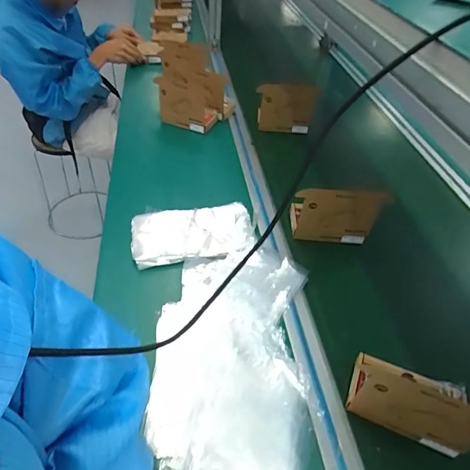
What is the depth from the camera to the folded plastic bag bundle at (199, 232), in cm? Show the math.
Opposite edges: (130, 244), (253, 225)
True size across the view ≈ 22.0 cm
Size in the image = √((253 - 130)² + (244 - 225)²) = 124 px
Focal length ≈ 400 px
Depth = focal length × true size / size in the image = 400 × 22.0 / 124 = 71.0 cm
